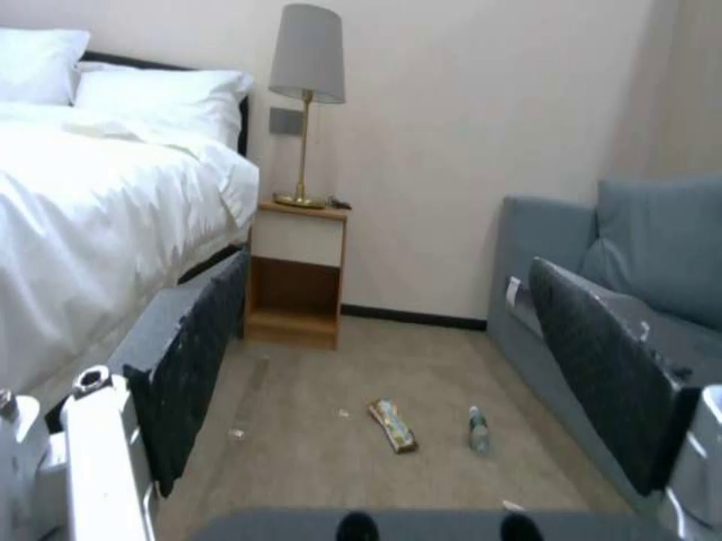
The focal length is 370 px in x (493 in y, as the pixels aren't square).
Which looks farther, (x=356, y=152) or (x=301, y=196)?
(x=356, y=152)

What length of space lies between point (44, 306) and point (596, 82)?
2.28 m

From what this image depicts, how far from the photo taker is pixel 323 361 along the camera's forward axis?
1.49 metres

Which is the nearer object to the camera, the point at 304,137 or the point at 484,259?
the point at 304,137

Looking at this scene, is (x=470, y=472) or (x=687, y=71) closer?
(x=470, y=472)

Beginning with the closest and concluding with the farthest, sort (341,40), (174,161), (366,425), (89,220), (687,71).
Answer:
(89,220) < (174,161) < (366,425) < (341,40) < (687,71)

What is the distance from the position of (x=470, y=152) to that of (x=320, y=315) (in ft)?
3.28

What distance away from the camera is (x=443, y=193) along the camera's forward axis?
1921mm

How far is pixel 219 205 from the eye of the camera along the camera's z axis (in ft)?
3.88

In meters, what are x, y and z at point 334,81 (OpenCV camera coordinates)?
(-0.102, -0.568, 1.474)

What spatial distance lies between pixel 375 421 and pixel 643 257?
125.6 centimetres

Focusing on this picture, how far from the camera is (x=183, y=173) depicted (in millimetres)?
960

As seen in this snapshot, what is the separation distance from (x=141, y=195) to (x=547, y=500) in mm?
1111

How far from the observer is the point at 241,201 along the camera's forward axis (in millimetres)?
1252

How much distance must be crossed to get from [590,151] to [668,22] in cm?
58.6

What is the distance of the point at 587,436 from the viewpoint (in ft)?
3.75

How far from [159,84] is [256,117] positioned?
433 mm

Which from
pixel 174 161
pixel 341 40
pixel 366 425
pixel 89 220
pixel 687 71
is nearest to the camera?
pixel 89 220

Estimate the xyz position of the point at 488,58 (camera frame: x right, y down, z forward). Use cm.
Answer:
(64.6, -79.0, 182.4)

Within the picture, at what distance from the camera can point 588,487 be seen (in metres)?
1.05

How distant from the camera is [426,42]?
1.80 metres

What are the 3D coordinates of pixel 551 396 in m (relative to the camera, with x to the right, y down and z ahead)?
(0.710, 0.353, 1.342)

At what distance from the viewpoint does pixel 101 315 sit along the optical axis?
20.76 inches
